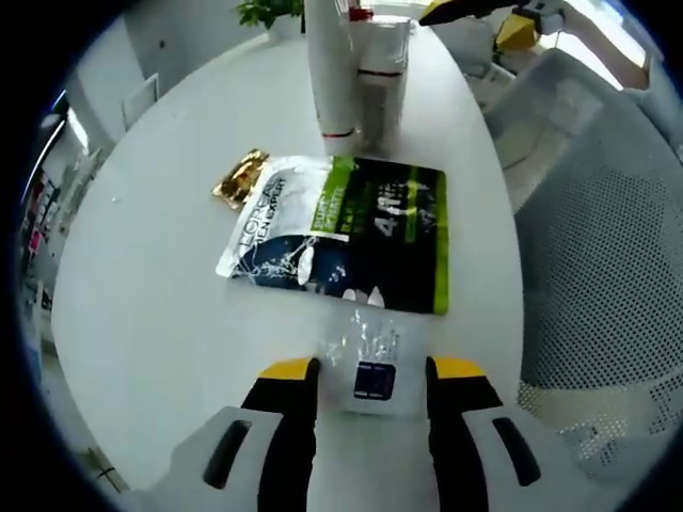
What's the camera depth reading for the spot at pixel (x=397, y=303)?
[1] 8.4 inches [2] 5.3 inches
2
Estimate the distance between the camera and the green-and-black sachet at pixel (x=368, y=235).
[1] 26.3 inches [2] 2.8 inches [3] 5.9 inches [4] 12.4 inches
3
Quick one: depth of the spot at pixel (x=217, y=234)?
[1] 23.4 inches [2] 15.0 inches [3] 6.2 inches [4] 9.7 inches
3
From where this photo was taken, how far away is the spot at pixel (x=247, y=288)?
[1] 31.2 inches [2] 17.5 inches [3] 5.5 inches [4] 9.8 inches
3
